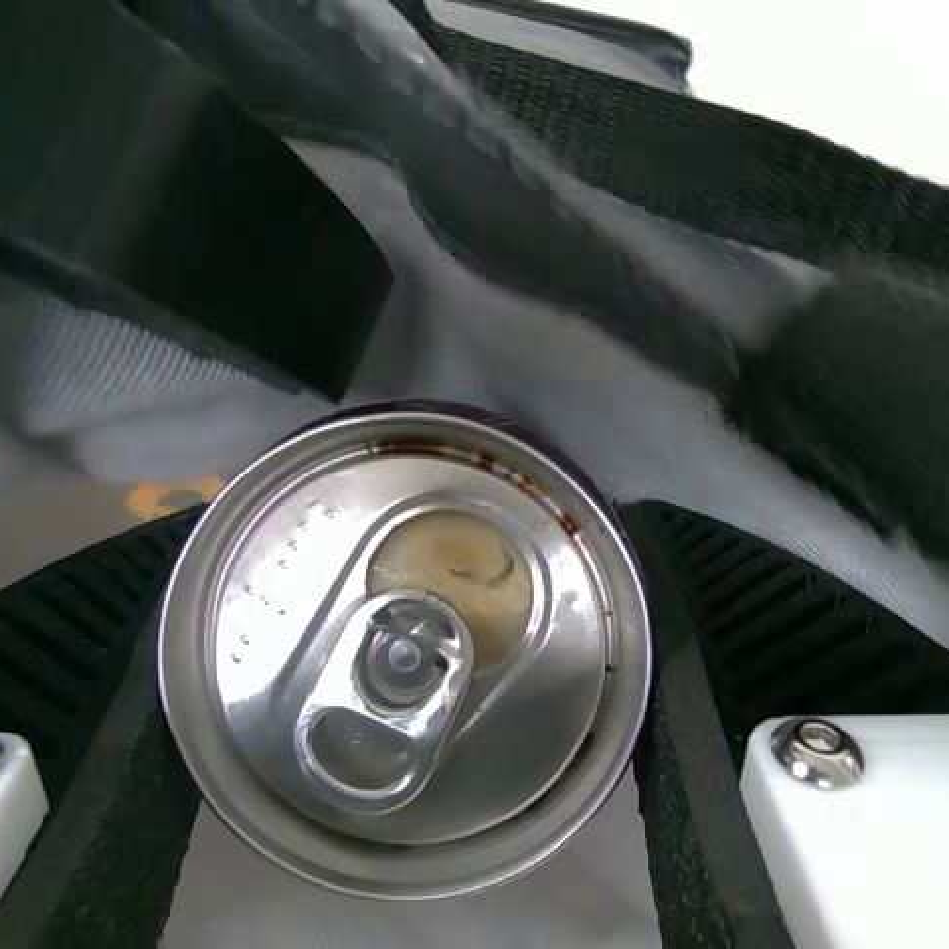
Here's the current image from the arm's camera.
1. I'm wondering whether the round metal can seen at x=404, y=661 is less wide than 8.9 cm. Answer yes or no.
Yes
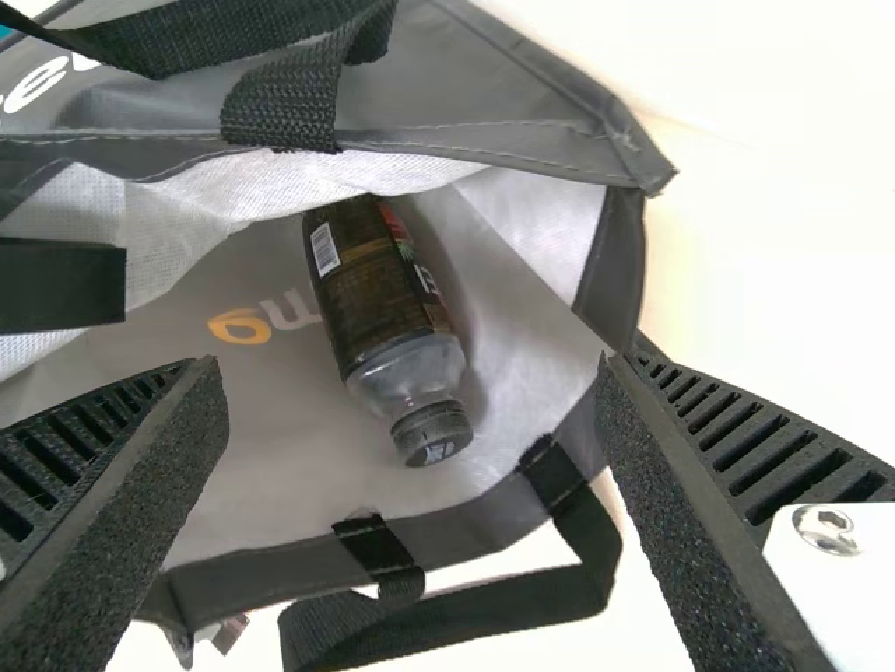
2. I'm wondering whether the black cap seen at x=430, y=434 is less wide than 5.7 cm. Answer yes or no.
Yes
